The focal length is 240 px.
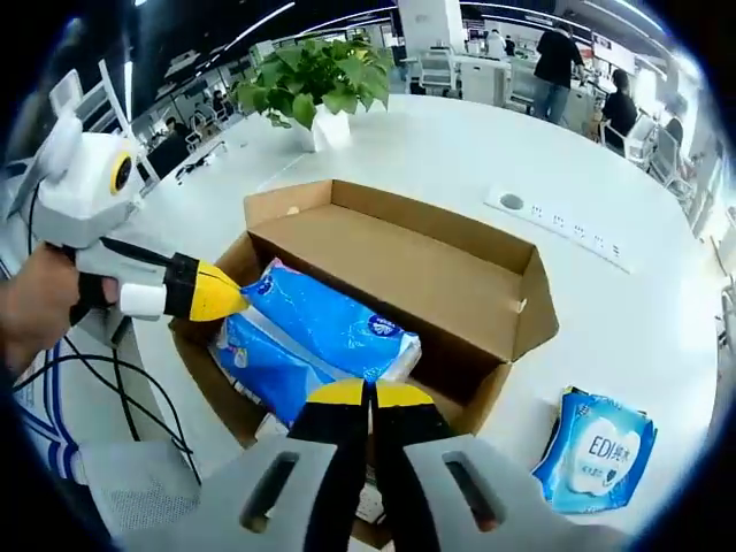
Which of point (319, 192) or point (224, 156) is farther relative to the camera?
point (224, 156)

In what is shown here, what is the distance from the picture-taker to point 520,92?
1.763 meters

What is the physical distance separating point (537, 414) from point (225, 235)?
55.9 centimetres

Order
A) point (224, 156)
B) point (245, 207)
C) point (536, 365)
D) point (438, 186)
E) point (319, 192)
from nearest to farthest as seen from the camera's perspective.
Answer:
point (536, 365) < point (245, 207) < point (319, 192) < point (438, 186) < point (224, 156)

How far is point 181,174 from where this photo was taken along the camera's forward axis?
0.849m

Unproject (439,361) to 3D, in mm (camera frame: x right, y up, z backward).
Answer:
(57, -72, -178)

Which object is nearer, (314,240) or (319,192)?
(314,240)

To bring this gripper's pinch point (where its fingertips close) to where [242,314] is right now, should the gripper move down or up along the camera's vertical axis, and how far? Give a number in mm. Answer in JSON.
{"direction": "up", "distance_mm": 26}

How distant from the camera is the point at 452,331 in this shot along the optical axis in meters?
0.150

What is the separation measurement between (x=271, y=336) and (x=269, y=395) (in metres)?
0.037

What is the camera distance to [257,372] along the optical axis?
0.128 metres

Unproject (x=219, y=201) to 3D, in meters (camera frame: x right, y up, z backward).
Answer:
(-0.386, 0.181, -0.520)

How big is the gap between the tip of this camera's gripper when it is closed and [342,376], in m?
0.028

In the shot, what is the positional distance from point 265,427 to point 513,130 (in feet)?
2.593

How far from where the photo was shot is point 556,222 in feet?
0.964

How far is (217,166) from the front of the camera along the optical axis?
0.718 metres

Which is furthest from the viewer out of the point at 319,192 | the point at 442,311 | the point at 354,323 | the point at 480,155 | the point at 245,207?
the point at 480,155

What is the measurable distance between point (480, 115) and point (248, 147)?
812 mm

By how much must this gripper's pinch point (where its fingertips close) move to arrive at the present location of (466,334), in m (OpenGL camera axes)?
(0.054, 0.013, -0.022)

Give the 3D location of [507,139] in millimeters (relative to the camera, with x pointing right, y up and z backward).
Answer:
(348, 331, -468)

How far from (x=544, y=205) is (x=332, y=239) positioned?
1.145 ft

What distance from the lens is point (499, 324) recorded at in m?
0.161

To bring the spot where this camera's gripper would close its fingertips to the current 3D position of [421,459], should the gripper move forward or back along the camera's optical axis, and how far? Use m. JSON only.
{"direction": "back", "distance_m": 0.076}

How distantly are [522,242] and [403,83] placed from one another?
4.002m

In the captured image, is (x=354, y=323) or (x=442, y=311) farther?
(x=442, y=311)

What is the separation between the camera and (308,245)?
0.236 metres

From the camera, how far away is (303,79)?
36.3 cm
